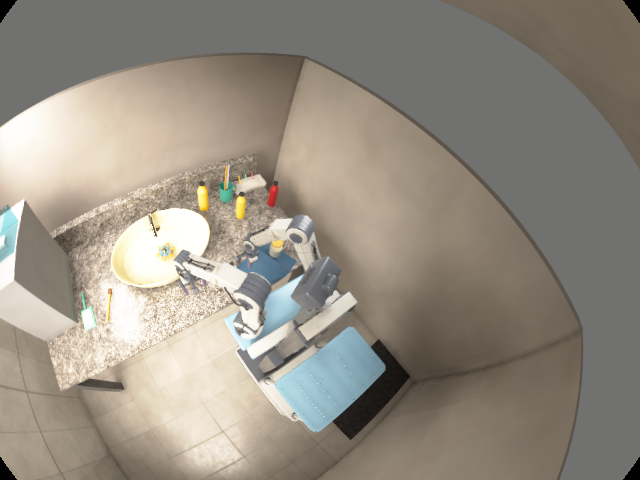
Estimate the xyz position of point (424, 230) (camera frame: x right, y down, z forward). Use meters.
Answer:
(0.705, -0.064, 1.465)

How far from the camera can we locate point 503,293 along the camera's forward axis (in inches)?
44.49

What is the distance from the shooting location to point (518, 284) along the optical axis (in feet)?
3.386

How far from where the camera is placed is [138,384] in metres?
1.334

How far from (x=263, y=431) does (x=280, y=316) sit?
139.7 cm

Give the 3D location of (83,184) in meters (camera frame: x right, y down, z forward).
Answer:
(-1.758, -0.413, 1.053)

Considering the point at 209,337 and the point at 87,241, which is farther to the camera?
the point at 209,337

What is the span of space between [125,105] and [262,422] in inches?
103.57

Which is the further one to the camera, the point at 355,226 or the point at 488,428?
the point at 355,226

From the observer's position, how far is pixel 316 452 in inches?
58.16

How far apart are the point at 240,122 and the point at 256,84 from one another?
36.6cm

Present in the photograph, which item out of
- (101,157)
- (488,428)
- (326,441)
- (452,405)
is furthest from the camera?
(326,441)

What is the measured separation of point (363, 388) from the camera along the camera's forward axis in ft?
3.131

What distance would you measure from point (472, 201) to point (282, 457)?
8.017 feet

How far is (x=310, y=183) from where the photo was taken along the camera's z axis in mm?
2197

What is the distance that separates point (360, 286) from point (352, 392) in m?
1.346

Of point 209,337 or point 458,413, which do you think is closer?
point 458,413

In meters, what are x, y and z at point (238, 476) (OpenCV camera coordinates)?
(-0.693, 2.011, 1.153)

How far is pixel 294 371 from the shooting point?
92.5 centimetres

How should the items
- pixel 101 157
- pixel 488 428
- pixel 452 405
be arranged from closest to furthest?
pixel 488 428 → pixel 101 157 → pixel 452 405

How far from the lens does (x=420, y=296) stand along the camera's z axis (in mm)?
1693

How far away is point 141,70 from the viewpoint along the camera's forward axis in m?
0.853

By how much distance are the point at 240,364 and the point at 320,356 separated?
120.9 centimetres
